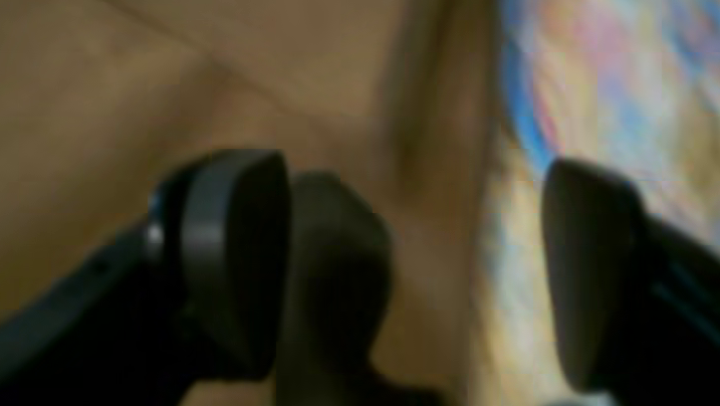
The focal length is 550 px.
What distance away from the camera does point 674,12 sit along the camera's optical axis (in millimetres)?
118

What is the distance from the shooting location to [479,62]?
5.10 inches

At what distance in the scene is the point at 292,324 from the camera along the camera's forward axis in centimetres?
13.3

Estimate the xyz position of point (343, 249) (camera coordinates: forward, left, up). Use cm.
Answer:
(13.2, 0.4, -1.1)

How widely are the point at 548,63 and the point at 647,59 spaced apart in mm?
21

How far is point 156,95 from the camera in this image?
0.14 meters

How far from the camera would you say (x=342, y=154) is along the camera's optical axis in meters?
0.13

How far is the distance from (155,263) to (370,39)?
7.8cm

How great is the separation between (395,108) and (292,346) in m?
0.06

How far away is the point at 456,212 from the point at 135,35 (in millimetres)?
90

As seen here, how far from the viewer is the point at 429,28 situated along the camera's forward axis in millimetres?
133

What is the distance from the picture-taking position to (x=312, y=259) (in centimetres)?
13.2

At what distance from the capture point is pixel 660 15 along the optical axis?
0.12m

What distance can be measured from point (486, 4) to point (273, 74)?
5.3 cm

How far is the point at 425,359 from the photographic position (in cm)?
12.8

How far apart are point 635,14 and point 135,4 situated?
11.9cm

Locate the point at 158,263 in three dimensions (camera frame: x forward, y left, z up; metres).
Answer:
(0.080, 0.028, -0.009)

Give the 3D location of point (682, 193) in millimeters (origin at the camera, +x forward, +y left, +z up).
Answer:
(115, -71, 2)
